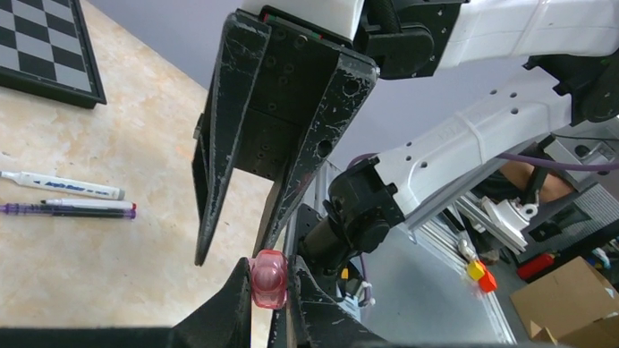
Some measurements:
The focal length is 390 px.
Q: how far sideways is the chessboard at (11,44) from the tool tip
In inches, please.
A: 11.0 inches to the left.
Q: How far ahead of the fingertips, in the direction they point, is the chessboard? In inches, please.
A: 12.6 inches.
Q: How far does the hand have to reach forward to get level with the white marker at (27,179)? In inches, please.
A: 6.2 inches.
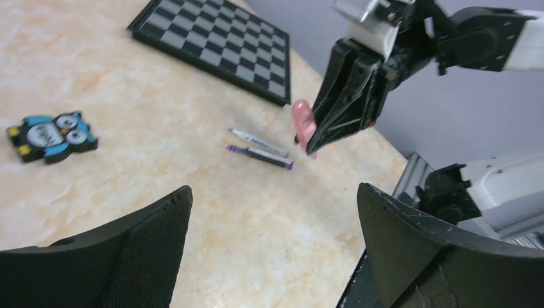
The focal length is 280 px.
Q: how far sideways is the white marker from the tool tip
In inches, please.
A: 2.2 inches to the left.
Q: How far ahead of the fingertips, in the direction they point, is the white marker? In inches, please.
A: 9.4 inches.
